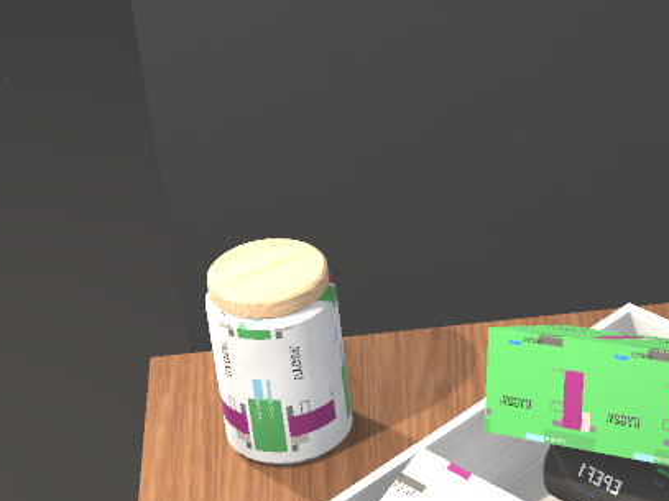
the jar at (278, 350) range from camera: 1.53 m.
camera-to-box at (650, 398) distance: 1.35 m.
distance to point (423, 194) minus distance to point (370, 447): 0.44 m.
